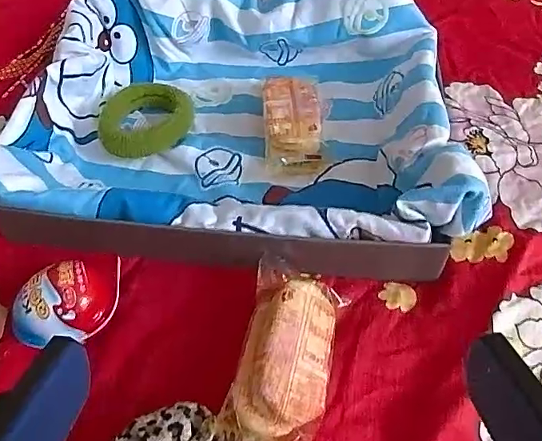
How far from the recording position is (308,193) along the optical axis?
12.50 inches

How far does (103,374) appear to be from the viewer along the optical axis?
25.5cm

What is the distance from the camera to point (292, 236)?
0.262 metres

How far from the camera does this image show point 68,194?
27.8cm

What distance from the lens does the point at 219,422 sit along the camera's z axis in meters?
0.212

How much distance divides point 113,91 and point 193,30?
8.6 cm

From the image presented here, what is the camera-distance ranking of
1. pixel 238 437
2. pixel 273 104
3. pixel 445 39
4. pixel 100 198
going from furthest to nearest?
pixel 445 39 → pixel 273 104 → pixel 100 198 → pixel 238 437

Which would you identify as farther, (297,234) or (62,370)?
(297,234)

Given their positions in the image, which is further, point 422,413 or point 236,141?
point 236,141

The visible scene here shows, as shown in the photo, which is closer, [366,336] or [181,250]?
[366,336]

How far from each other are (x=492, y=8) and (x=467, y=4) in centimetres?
2.8

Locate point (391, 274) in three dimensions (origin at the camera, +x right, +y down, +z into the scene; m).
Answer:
(0.069, 0.032, 0.277)

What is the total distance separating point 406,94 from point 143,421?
10.29 inches

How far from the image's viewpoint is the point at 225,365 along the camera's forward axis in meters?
0.254

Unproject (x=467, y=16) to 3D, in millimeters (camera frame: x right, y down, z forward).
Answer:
(198, -205, 437)

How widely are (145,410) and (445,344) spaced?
0.535 feet

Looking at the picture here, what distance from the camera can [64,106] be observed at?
0.359 meters

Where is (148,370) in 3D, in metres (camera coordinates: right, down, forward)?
(-0.067, 0.082, 0.254)

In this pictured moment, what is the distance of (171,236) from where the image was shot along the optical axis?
0.277 m

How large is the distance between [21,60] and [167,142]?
0.735 feet

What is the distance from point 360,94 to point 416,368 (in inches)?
8.70

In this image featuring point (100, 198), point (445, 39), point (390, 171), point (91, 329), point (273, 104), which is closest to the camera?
point (91, 329)

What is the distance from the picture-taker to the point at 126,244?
29.2 cm
